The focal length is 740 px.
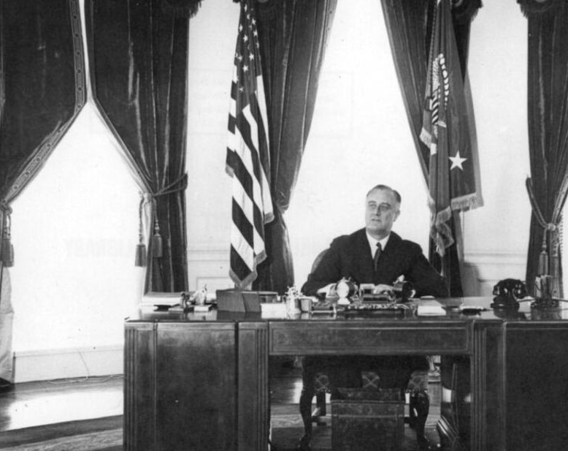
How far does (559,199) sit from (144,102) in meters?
3.28

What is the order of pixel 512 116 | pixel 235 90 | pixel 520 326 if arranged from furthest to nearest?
1. pixel 512 116
2. pixel 235 90
3. pixel 520 326

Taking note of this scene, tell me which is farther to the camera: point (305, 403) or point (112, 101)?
point (112, 101)

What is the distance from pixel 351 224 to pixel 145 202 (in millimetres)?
1718

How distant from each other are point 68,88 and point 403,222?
9.50 ft

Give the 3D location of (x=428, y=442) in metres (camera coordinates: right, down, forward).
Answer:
(0.79, 1.19, 4.18)

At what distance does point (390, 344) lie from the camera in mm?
3491

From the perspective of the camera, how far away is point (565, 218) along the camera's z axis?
5.97 m

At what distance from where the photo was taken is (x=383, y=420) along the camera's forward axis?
3.48 metres

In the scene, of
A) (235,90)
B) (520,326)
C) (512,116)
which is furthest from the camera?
(512,116)

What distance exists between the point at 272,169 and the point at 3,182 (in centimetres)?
204

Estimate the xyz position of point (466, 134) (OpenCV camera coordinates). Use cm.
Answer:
(135, -67, 554)

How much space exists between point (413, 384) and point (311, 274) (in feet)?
3.32

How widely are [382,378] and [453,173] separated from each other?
209cm

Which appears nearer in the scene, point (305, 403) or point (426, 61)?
point (305, 403)

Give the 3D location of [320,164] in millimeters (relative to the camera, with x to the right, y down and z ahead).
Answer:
(304, -503, 6130)

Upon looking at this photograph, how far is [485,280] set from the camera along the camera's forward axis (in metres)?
6.16

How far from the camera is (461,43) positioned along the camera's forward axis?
5900mm

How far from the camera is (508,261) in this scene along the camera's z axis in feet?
19.9

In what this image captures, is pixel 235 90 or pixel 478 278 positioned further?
pixel 478 278

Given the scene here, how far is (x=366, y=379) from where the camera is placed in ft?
13.2

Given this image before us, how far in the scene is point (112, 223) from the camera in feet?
19.1

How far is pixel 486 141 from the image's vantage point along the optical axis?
610 centimetres
